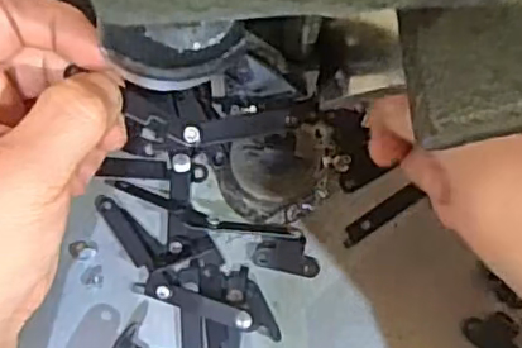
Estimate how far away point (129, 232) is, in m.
0.322
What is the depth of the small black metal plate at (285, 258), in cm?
32.6
